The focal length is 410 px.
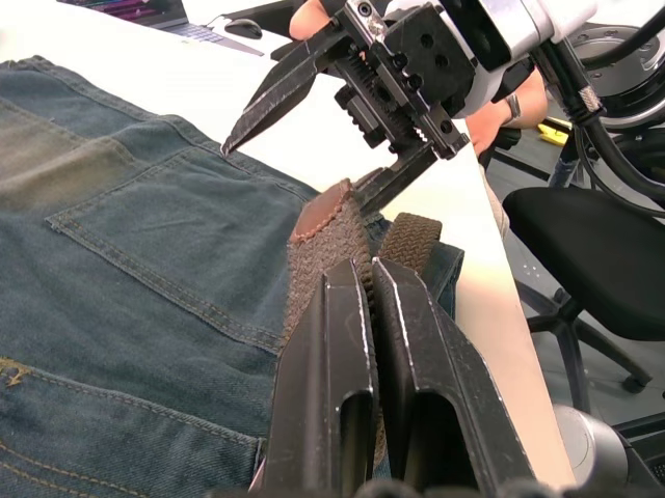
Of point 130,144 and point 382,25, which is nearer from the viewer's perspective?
point 382,25

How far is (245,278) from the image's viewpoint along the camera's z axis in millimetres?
260

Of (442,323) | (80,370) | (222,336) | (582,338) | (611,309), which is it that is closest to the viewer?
(442,323)

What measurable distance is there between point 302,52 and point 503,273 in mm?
244

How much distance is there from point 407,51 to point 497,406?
14.9cm

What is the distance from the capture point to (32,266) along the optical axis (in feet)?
0.739

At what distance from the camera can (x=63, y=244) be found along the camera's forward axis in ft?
0.802

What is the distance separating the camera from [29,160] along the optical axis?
294 mm

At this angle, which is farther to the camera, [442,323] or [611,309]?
[611,309]

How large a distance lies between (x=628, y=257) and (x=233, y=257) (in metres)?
0.892

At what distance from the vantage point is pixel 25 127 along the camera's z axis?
325 mm

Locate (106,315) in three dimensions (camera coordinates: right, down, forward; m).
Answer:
(-0.120, 0.036, 0.216)

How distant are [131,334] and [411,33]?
0.641 feet

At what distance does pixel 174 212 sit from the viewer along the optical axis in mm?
292

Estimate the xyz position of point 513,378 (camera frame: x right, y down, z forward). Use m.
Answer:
(0.115, 0.082, 0.257)

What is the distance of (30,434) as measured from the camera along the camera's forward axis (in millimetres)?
167

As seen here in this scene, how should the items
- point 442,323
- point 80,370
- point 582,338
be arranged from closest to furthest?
point 442,323 < point 80,370 < point 582,338

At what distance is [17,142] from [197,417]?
0.267 metres

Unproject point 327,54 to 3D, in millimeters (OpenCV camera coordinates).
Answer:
(-2, -80, 169)

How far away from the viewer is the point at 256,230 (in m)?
0.296

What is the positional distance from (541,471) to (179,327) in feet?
0.684

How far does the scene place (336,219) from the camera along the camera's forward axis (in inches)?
5.69

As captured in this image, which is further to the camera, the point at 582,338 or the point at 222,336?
the point at 582,338
